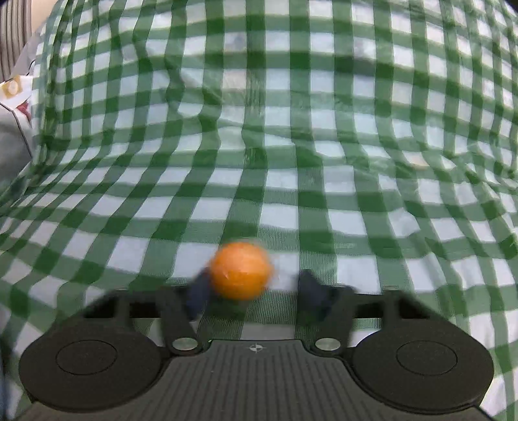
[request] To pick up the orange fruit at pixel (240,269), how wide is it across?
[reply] About 3.6 centimeters
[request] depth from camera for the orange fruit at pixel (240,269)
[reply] About 13.8 centimeters
